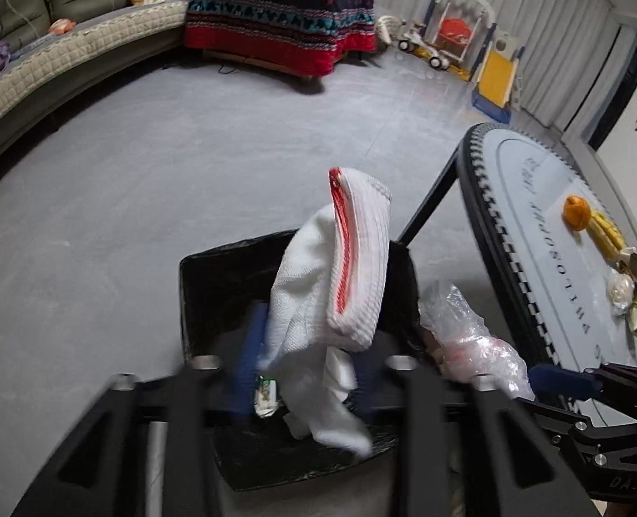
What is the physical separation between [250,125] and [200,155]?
25.1 cm

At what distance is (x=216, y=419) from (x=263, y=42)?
150.6cm

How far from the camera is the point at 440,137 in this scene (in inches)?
49.70

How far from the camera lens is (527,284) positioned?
236mm

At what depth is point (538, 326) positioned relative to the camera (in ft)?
0.689

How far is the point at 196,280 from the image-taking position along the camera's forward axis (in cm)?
41.4

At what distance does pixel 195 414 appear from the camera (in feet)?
0.181

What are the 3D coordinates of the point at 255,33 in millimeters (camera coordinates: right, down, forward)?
(-298, -1108, 1032)

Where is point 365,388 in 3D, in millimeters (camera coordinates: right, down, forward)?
(14, 37, 74)

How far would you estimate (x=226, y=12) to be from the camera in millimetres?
957

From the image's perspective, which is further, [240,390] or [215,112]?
[215,112]

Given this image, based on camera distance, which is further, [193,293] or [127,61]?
[127,61]

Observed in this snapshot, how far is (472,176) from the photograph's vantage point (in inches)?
12.50

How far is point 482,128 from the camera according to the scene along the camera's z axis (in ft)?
1.407

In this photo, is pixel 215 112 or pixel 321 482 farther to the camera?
pixel 215 112

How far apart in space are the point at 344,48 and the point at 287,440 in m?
1.945

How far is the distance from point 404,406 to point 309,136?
1.055m

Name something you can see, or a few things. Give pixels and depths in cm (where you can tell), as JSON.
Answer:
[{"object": "small packet", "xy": [266, 397], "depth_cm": 45.0}, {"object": "round table", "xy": [509, 239], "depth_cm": 26.5}, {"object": "black-lined bin", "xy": [213, 285], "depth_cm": 44.2}, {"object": "sofa", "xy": [54, 80]}, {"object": "small clear bag", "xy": [621, 287]}]
